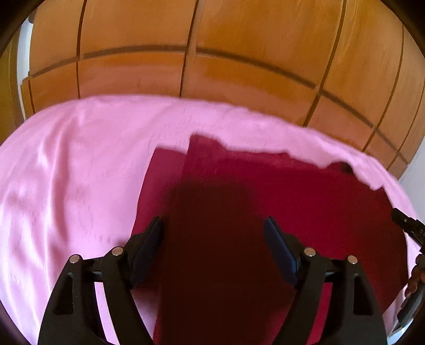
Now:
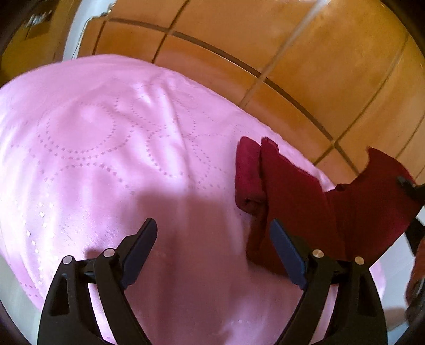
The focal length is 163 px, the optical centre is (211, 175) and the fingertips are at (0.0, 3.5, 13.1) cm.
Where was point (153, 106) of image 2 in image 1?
[48, 169]
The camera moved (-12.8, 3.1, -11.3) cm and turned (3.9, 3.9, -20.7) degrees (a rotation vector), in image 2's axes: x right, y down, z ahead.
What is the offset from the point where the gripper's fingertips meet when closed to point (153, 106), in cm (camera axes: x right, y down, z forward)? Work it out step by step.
In image 1: (48, 169)
Lens distortion: too large to triangulate
Estimated depth ≈ 23.8 cm
Right of the camera ≈ -9.6 cm
Down from the camera ≈ -11.3 cm
From the fingertips = (right, down, depth) - fingertips = (-9.6, -11.3, 23.8) - (0.0, 3.5, 13.1) = (-9.6, -14.8, 10.7) cm
Between the fingers? no
